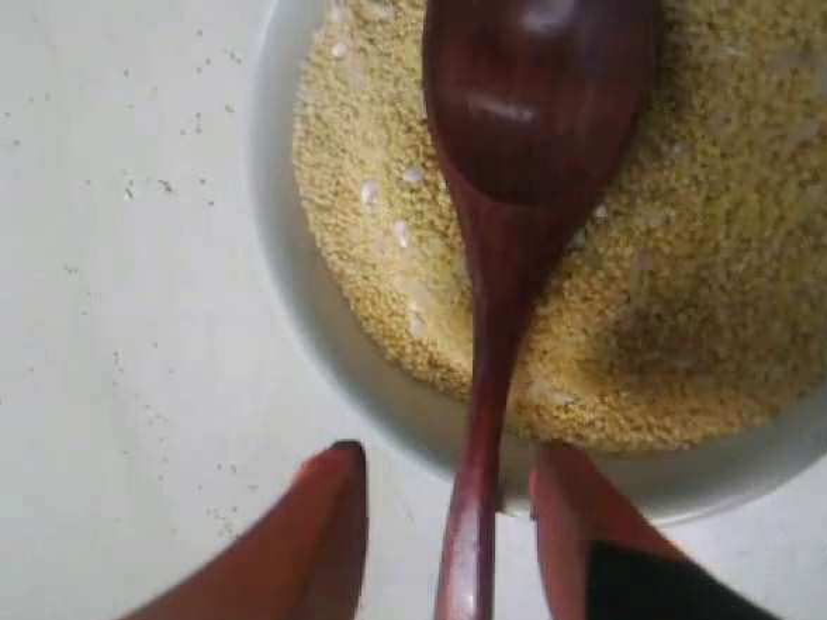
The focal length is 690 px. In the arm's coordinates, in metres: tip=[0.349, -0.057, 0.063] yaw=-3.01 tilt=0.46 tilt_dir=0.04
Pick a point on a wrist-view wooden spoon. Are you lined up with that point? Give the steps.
Wrist-view wooden spoon: pixel (536, 85)
Spot straight below the gripper: (484, 458)
Gap right in the image ≈ 0.005 m
Gap up in the image ≈ 0.066 m
Image right, in the arm's axes = (cos(yaw), sin(yaw)) = (cos(-3.01), sin(-3.01)) = (-0.991, -0.131)
Image up, in the arm's axes = (-sin(yaw), cos(yaw)) = (0.131, -0.991)
Move = gap right · image right + gap up · image up = 0.005 · (-0.991, -0.131) + 0.066 · (0.131, -0.991) = (0.004, -0.066) m
New position = tip + move = (0.349, -0.057) + (0.004, -0.066) = (0.353, -0.123) m
Length of the move = √(0.004² + (-0.066)²) = 0.066 m
Lined up (within 0.02 m)? 0.066 ≥ 0.02, so no
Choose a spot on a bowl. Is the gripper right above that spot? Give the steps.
Bowl: pixel (705, 478)
Spot straight below the gripper: (484, 458)
Gap right in the image ≈ 0.037 m
Gap up in the image ≈ 0.001 m
Image right, in the arm's axes = (cos(yaw), sin(yaw)) = (cos(-3.01), sin(-3.01)) = (-0.991, -0.131)
Image up, in the arm's axes = (-sin(yaw), cos(yaw)) = (0.131, -0.991)
Move = gap right · image right + gap up · image up = 0.037 · (-0.991, -0.131) + 0.001 · (0.131, -0.991) = (-0.037, -0.006) m
New position = tip + move = (0.349, -0.057) + (-0.037, -0.006) = (0.312, -0.063) m
Length of the move = √((-0.037)² + (-0.006)²) = 0.037 m
Lined up (within 0.02 m)? 0.037 ≥ 0.02, so no
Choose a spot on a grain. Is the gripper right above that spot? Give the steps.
Grain: pixel (720, 281)
Spot straight below the gripper: (484, 458)
Gap right in the image ≈ 0.035 m
Gap up in the image ≈ 0.035 m
Image right, in the arm's axes = (cos(yaw), sin(yaw)) = (cos(-3.01), sin(-3.01)) = (-0.991, -0.131)
Image up, in the arm's axes = (-sin(yaw), cos(yaw)) = (0.131, -0.991)
Move = gap right · image right + gap up · image up = 0.035 · (-0.991, -0.131) + 0.035 · (0.131, -0.991) = (-0.030, -0.039) m
New position = tip + move = (0.349, -0.057) + (-0.030, -0.039) = (0.319, -0.096) m
Length of the move = √((-0.030)² + (-0.039)²) = 0.049 m
Lined up (within 0.02 m)? 0.049 ≥ 0.02, so no
